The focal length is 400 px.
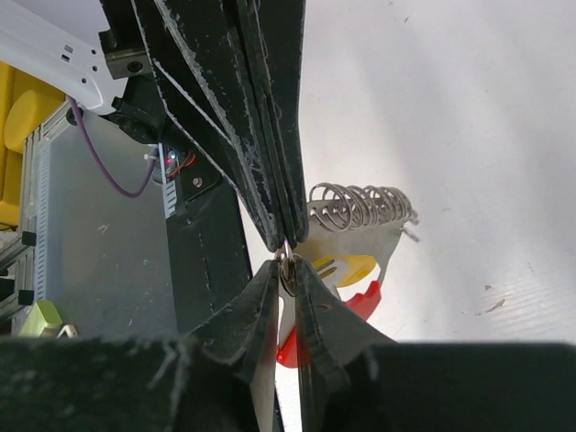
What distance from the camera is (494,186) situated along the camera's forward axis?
0.35m

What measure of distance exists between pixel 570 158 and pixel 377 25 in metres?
0.26

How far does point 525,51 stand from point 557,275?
0.681 ft

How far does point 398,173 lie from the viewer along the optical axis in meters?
0.40

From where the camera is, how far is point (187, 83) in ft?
0.47

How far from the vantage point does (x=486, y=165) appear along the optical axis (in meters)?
0.36

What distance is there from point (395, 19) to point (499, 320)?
343 millimetres

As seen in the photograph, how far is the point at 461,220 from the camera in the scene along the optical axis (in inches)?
14.07

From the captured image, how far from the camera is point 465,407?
29 mm

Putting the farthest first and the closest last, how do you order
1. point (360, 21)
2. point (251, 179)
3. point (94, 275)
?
1. point (94, 275)
2. point (360, 21)
3. point (251, 179)

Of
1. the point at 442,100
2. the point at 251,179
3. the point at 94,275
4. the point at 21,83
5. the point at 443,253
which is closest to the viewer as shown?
the point at 251,179

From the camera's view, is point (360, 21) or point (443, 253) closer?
point (443, 253)

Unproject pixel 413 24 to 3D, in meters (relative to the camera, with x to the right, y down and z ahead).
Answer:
(0.139, -0.213, 0.440)

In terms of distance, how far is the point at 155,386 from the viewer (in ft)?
0.10

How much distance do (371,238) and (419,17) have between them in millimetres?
351

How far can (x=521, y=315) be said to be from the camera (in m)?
0.31

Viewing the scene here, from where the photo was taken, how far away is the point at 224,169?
15.8 cm

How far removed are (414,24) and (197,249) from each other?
0.38 meters

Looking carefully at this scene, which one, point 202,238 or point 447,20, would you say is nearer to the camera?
point 447,20

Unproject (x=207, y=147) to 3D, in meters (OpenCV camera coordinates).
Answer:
(-0.032, -0.027, 0.159)

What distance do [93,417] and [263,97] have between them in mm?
103

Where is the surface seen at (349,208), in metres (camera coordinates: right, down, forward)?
(0.027, -0.003, 0.175)

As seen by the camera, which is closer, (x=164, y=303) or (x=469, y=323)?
(x=469, y=323)
